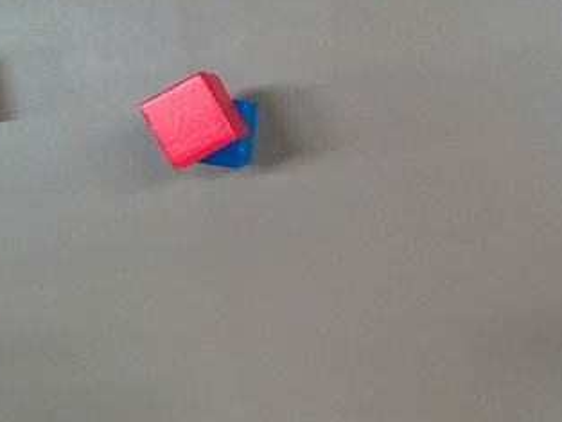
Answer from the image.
(1) If I drew a straight line from pixel 462,248 to pixel 85,232, how long would it be?
A) 0.307 meters B) 0.170 meters
Solution: A)
(2) More than 0.89 meters between the camera and pixel 351,35?
A) Yes B) No
Solution: B)
(3) What depth does the camera see pixel 462,248 at?
A) 0.544 meters B) 0.248 meters C) 1.196 meters D) 2.629 meters
Solution: A)
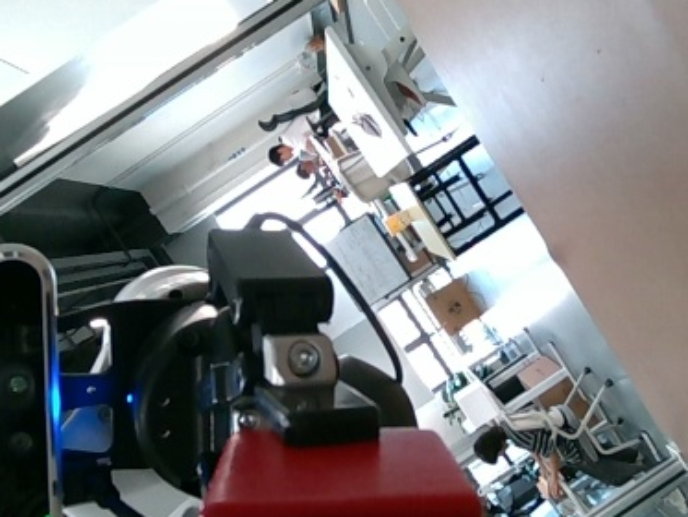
(4) If I drew a straight line from pixel 517,117 to pixel 113,309, how long would it be?
A) 0.407 meters B) 0.597 meters C) 0.877 meters
Solution: C)
(5) More than 0.2 meters between the camera and pixel 462,510?
A) Yes B) No
Solution: B)
(6) What depth does the camera see pixel 82,420 at?
A) 0.130 meters B) 0.283 meters
Solution: B)
